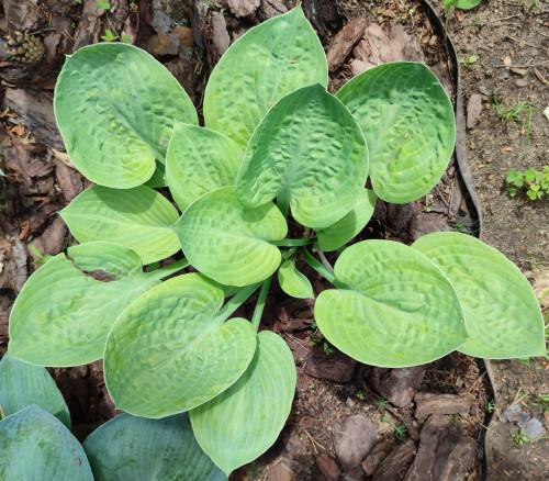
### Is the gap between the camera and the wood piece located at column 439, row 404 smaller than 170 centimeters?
yes

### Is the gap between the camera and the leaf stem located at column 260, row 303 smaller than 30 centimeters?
no

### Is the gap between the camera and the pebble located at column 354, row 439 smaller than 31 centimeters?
no

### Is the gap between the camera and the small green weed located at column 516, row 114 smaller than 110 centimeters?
yes

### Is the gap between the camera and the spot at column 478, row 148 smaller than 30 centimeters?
no

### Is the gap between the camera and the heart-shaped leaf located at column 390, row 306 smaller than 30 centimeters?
no

